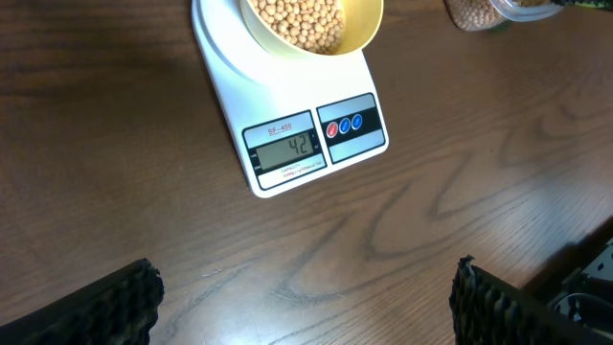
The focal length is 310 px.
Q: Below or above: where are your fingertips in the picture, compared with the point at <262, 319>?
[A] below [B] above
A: B
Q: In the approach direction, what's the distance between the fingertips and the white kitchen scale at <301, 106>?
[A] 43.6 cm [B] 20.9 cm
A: B
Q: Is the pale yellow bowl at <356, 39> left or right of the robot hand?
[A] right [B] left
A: A
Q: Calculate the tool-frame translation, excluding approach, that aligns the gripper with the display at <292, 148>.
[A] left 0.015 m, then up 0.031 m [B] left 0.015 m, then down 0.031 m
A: B
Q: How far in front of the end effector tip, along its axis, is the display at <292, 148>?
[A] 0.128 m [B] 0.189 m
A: B
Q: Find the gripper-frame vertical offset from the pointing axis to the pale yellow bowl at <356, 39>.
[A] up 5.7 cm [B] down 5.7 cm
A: A
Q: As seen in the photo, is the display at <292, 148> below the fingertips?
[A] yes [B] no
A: B
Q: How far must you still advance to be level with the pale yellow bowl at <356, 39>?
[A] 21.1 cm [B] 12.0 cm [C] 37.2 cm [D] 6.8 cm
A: A
